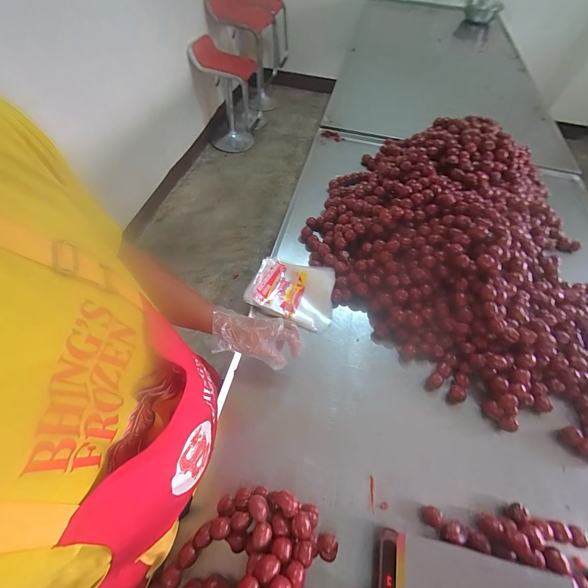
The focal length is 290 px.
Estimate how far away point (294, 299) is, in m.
0.743
